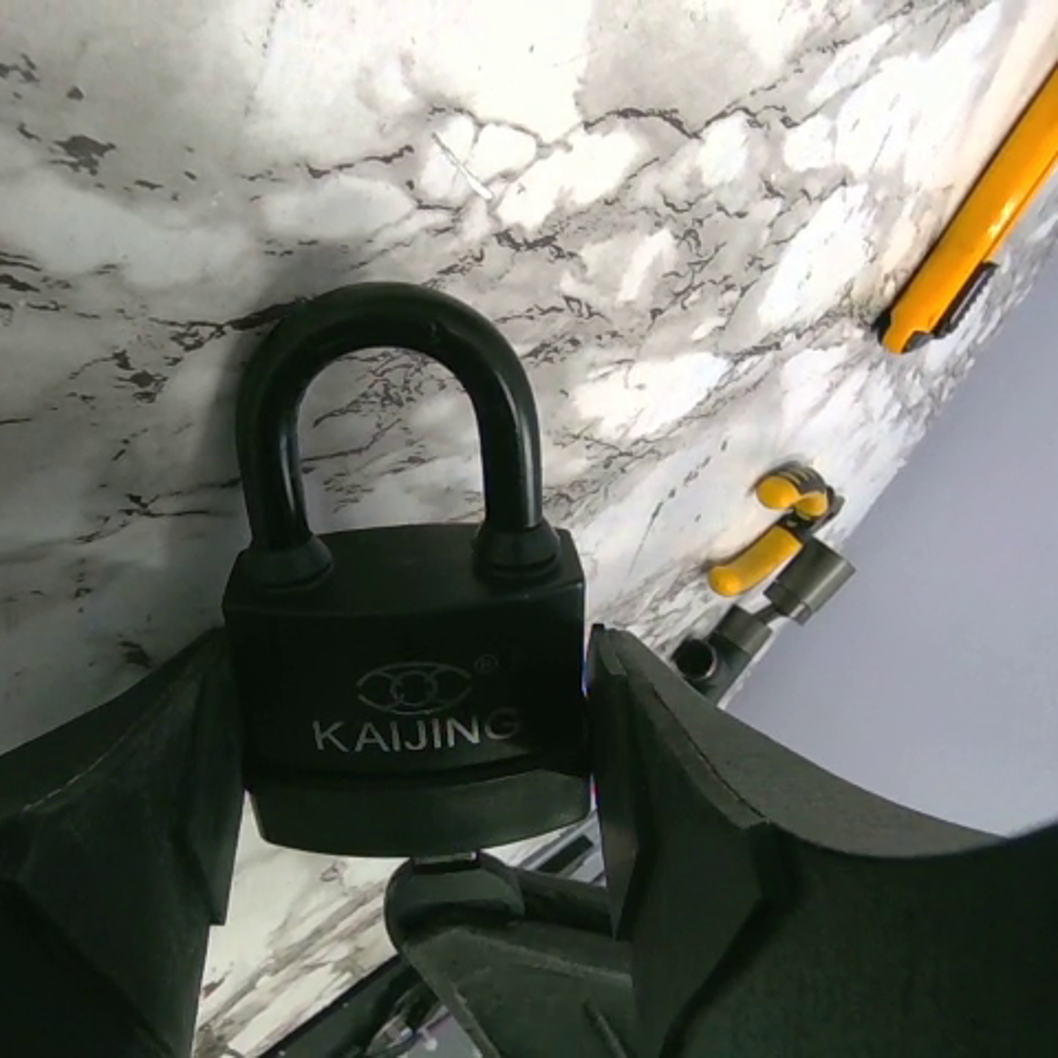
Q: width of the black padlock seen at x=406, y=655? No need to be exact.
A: Probably around 5 centimeters.
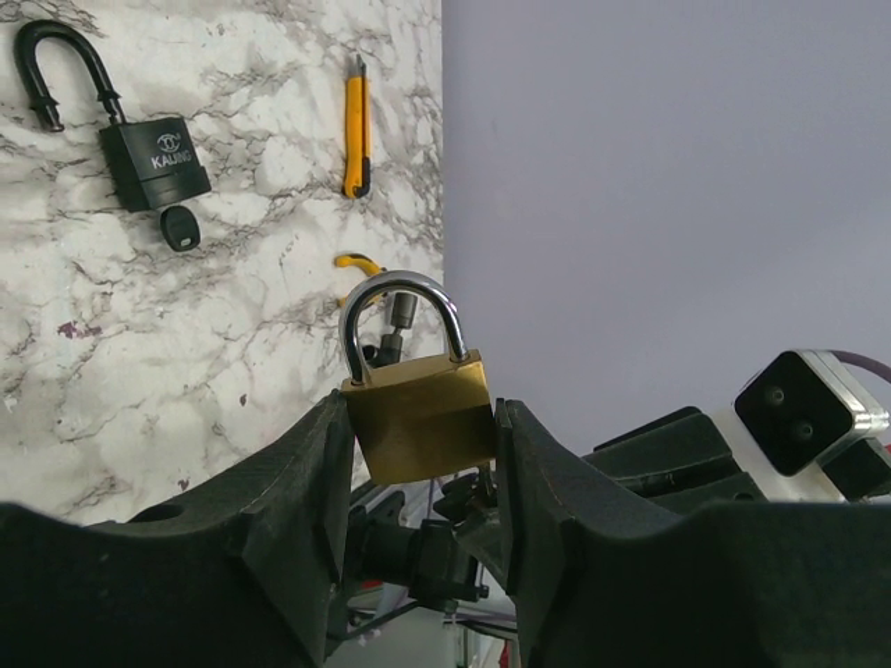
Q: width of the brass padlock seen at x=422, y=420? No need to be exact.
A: Probably around 4 centimeters.
